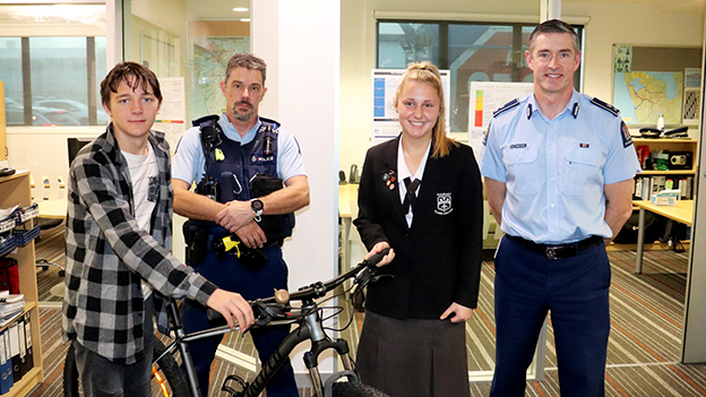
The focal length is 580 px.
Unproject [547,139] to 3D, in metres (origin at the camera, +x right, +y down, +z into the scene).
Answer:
(0.78, -0.24, 2.35)

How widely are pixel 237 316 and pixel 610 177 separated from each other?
1.61m

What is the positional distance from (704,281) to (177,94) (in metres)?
3.56

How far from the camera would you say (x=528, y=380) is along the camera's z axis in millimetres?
3469

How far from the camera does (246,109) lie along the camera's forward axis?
8.07ft

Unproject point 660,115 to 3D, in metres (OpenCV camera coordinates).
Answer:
(4.16, -1.12, 7.91)

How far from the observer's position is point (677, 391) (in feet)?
11.0

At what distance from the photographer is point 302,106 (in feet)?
10.3

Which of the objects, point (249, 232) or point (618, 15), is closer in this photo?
point (249, 232)

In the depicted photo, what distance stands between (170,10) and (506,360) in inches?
115

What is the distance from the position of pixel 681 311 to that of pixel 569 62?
3.66 metres

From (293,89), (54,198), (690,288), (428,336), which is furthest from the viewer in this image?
(54,198)

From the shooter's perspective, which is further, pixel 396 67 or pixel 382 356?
pixel 396 67

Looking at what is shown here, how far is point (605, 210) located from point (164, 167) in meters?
1.76

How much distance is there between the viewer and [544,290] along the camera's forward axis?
2312 mm

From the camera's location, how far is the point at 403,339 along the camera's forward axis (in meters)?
2.12

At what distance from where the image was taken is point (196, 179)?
2.55 m

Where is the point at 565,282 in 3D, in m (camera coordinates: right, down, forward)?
(0.83, 0.33, 2.28)

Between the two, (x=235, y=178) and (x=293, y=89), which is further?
(x=293, y=89)

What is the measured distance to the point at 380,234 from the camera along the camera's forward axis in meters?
2.12

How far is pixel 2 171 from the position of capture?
2.99 metres

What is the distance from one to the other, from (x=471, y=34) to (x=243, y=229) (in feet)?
5.83

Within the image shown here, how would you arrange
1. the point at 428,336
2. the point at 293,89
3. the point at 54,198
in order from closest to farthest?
the point at 428,336
the point at 293,89
the point at 54,198
